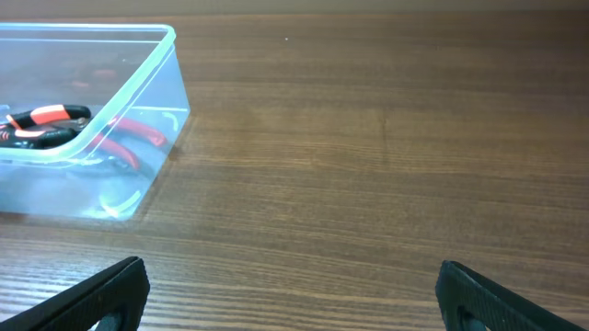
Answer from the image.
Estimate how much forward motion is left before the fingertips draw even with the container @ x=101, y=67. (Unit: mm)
288 mm along the approach axis.

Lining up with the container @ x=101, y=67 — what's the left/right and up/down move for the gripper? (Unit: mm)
224 mm left and 31 mm up, then it's aligned.

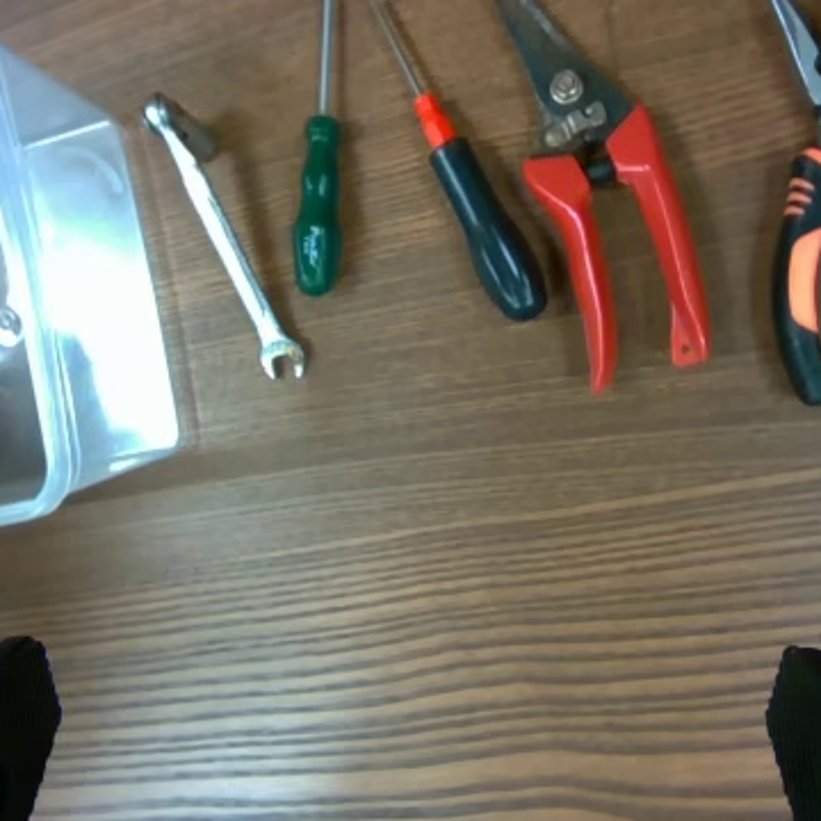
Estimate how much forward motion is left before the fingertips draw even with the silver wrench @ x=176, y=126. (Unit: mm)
261 mm along the approach axis.

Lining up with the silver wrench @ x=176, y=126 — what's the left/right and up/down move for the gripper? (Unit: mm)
101 mm left and 50 mm up, then it's aligned.

